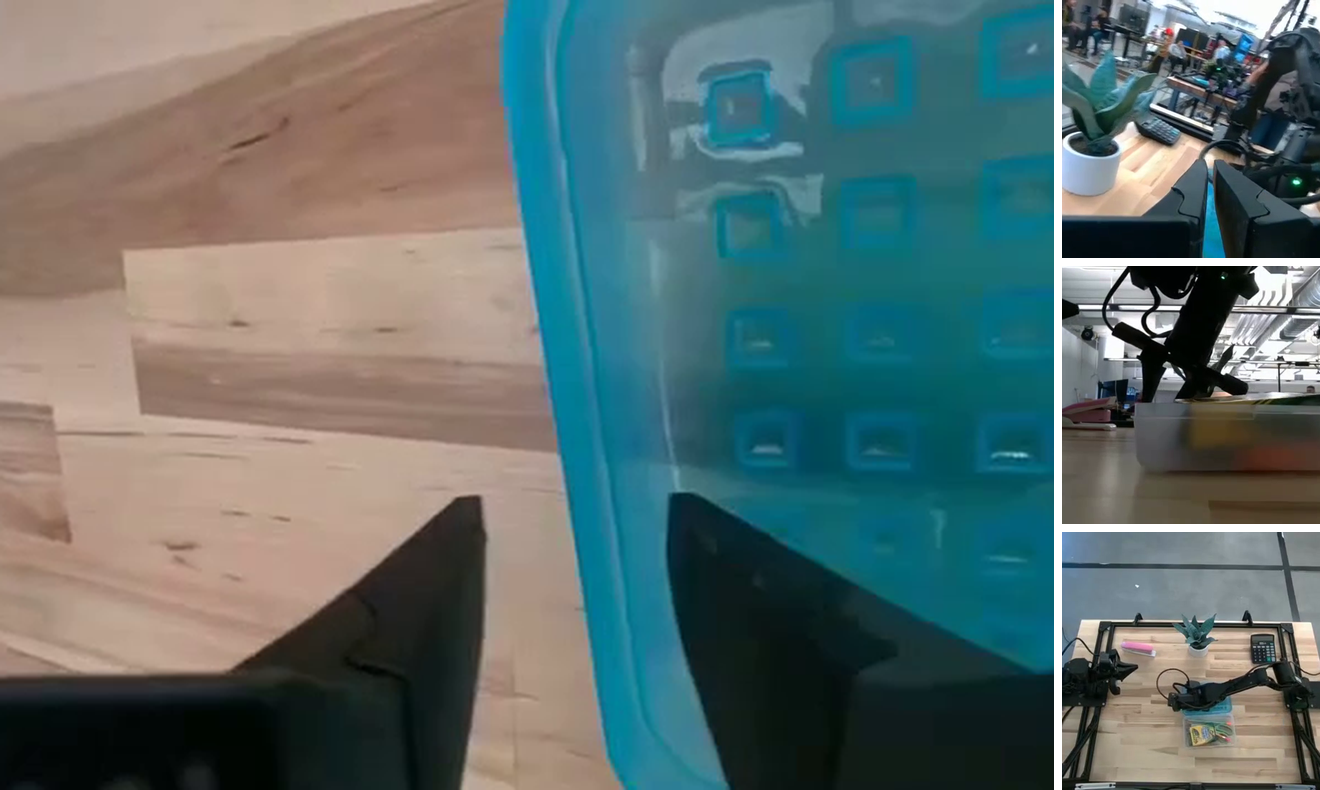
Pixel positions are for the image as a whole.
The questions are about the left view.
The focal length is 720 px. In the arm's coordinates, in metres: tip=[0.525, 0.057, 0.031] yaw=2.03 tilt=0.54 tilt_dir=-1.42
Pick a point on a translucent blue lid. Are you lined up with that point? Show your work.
Translucent blue lid: pixel (903, 334)
Going straight down, the gripper lands at: (651, 476)
Gap right in the picture: about 0.039 m
Gap up in the picture: about 0.029 m
Picture right, in the arm's axes = (cos(yaw), sin(yaw)) = (cos(2.03), sin(2.03)) = (-0.443, 0.896)
Picture up, in the arm's axes = (-sin(yaw), cos(yaw)) = (-0.896, -0.443)
Move = gap right * picture right + gap up * picture up = 0.039 * (-0.443, 0.896) + 0.029 * (-0.896, -0.443) = (-0.043, 0.022) m
Goal = tip + move = (0.525, 0.057) + (-0.043, 0.022) = (0.482, 0.079) m
Length of the move = sqrt((-0.043)^2 + 0.022^2) = 0.048 m
Lined up (within 0.02 m)? 0.048 >= 0.02, so no
